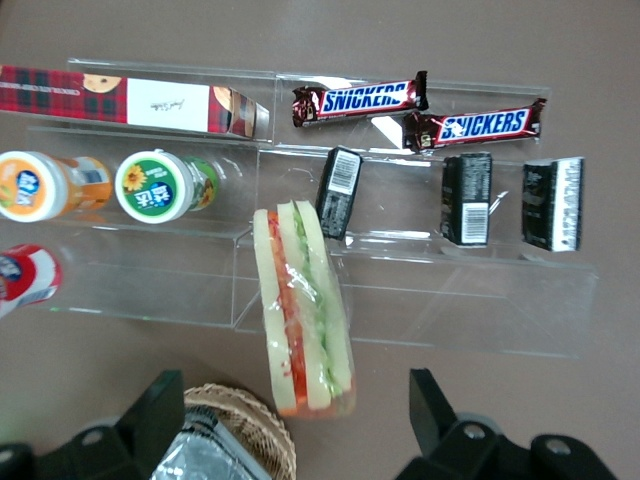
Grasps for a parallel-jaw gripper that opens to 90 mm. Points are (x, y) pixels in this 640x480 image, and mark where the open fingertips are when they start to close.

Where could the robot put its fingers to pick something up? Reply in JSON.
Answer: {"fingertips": [[507, 204], [586, 202]]}

